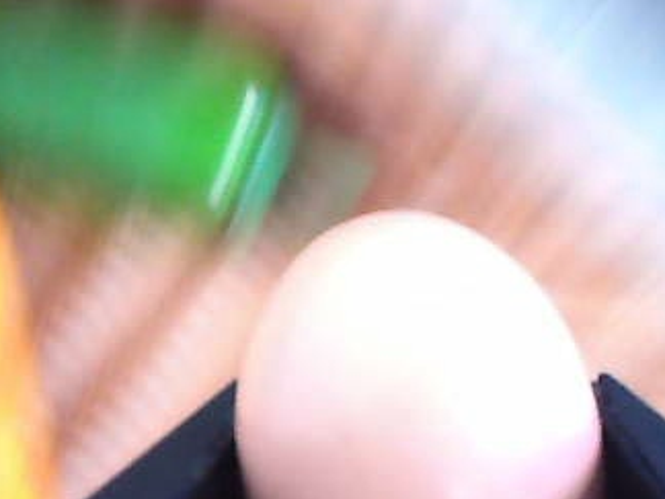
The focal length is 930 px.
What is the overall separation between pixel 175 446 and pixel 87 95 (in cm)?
10.9

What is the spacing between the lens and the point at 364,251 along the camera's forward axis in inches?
4.10

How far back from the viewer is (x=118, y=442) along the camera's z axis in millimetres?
230

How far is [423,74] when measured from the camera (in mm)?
182

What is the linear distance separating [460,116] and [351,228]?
8.0 cm

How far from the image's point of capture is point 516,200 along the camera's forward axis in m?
0.184

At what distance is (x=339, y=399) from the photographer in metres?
0.093

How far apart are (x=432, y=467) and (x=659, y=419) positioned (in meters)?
0.036

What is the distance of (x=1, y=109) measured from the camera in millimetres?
195

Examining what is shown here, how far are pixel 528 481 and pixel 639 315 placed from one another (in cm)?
10.8

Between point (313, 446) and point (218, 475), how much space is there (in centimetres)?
1.6

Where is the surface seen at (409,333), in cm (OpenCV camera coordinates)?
(0.8, 0.8, 9.4)

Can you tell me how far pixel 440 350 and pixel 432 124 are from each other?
0.096 meters

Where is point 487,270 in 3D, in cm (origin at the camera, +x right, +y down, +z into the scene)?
(1.7, 0.2, 10.3)

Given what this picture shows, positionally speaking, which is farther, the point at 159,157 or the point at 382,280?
the point at 159,157

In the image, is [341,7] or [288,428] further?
[341,7]

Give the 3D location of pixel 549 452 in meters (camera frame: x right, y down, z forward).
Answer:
(0.022, 0.020, 0.093)

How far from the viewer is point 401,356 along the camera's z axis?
0.305 feet

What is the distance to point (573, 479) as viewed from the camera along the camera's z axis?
0.314 ft

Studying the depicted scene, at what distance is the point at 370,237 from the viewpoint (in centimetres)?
10.6

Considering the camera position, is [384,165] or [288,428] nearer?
[288,428]
